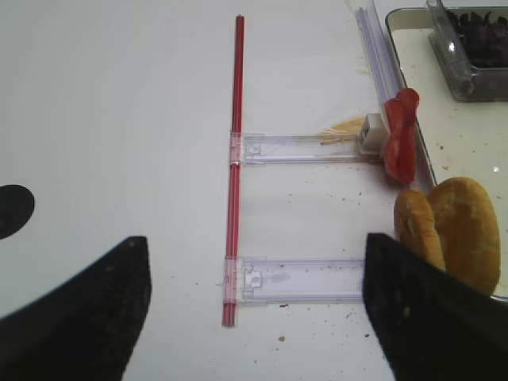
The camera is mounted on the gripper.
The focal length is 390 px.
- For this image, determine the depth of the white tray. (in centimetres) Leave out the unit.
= 40.7
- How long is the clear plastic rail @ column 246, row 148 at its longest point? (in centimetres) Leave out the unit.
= 13.4
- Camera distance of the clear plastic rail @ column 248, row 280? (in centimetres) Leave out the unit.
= 33.2
